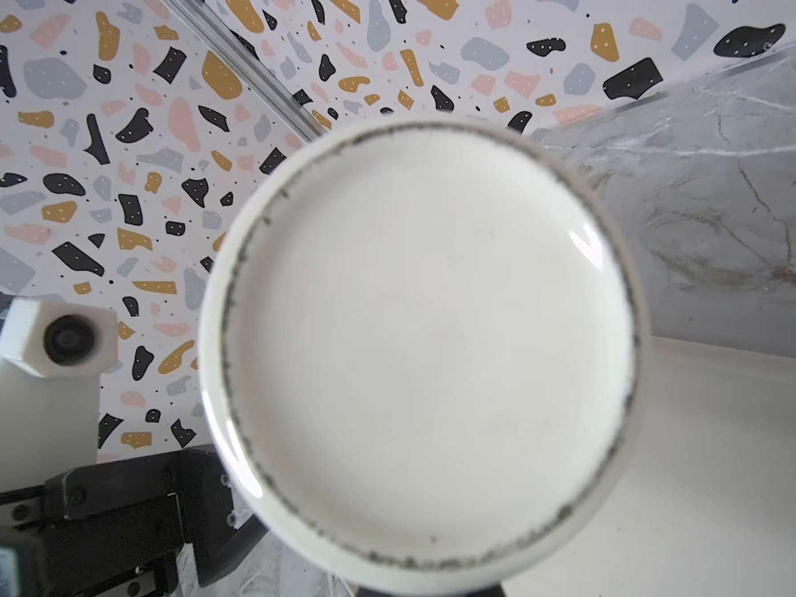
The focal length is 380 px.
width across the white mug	0.071 metres
